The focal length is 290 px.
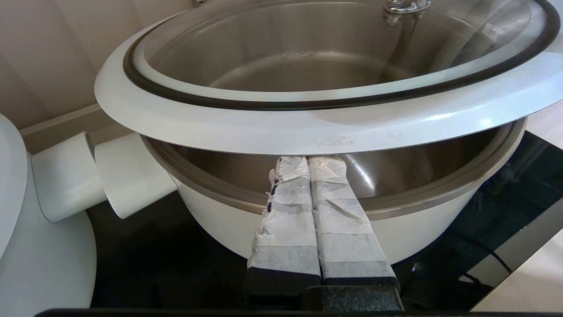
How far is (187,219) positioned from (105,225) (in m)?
0.081

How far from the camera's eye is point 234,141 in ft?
0.387

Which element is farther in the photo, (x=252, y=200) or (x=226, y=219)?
(x=226, y=219)

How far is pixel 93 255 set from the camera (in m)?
0.247

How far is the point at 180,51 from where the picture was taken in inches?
9.44

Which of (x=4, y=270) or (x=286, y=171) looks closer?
(x=286, y=171)

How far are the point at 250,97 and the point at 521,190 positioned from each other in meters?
0.305

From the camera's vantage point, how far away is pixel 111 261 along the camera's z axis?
255 mm

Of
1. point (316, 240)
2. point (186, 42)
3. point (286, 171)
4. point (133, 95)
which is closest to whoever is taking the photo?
point (316, 240)

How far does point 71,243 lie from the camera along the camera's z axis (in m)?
0.221

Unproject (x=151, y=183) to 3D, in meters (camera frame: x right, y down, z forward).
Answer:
(-0.098, 0.015, 0.213)

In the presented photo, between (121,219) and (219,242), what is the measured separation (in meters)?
0.106

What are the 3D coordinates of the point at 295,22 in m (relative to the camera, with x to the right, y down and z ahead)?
(0.015, -0.158, 0.319)

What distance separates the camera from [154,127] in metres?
0.135

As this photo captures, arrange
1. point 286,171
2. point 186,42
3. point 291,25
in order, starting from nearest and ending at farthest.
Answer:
point 286,171 → point 186,42 → point 291,25

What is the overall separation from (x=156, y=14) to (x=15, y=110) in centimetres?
21.6

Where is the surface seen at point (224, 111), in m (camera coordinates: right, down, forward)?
(-0.025, -0.023, 0.126)

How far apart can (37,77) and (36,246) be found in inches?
10.59

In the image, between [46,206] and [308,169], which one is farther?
[46,206]

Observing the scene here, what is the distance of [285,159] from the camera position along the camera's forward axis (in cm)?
11.1

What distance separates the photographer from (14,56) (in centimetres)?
32.7

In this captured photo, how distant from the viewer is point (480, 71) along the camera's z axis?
12.8 cm

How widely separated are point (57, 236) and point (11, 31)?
0.264 metres
